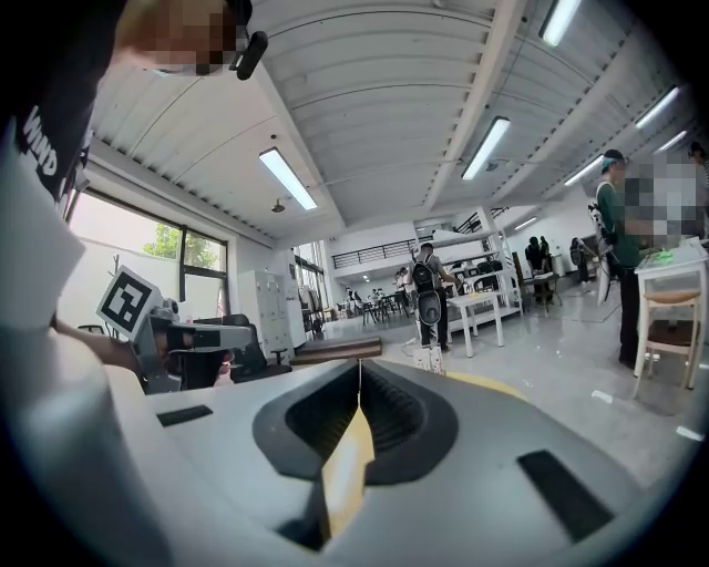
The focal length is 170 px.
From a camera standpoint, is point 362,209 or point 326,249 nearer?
point 362,209

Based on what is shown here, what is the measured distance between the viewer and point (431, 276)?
2137 mm

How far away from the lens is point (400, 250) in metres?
4.586

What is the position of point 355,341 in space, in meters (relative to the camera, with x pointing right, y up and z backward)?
(-0.097, -1.354, -3.413)

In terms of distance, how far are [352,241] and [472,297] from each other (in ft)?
11.448

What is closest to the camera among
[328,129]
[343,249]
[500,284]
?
[328,129]

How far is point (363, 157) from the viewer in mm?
2018

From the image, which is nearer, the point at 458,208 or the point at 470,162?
the point at 470,162

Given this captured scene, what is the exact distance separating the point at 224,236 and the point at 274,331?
2.042m

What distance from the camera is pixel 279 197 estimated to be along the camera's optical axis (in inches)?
98.30

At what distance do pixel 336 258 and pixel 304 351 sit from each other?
2669 mm

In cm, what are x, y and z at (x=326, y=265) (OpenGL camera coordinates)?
(-96.2, 37.1, -474.0)

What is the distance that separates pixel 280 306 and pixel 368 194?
2.797 m

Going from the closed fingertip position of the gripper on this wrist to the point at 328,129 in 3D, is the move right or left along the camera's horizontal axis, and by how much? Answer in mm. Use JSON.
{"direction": "left", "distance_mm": 339}

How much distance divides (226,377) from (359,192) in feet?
11.298

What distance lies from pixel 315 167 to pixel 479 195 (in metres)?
3.786

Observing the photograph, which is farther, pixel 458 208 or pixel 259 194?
pixel 458 208

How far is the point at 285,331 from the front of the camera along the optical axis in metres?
3.145

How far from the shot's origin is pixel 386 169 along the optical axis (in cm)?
224.6

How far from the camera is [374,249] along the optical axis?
468.5 centimetres

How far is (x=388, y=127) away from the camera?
1.562m

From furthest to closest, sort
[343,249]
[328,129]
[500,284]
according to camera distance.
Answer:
[343,249], [500,284], [328,129]

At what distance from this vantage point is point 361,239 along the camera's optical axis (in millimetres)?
4759

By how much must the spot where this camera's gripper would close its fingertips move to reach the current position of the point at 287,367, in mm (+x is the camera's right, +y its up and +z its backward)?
(-811, -958, -1568)

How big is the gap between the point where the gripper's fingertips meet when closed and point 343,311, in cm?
473.6

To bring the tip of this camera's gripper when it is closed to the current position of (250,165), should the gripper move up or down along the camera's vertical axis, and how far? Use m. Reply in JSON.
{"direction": "up", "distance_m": 1.498}

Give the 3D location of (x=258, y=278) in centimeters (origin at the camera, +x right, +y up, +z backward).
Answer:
(-179.2, -0.8, -269.9)
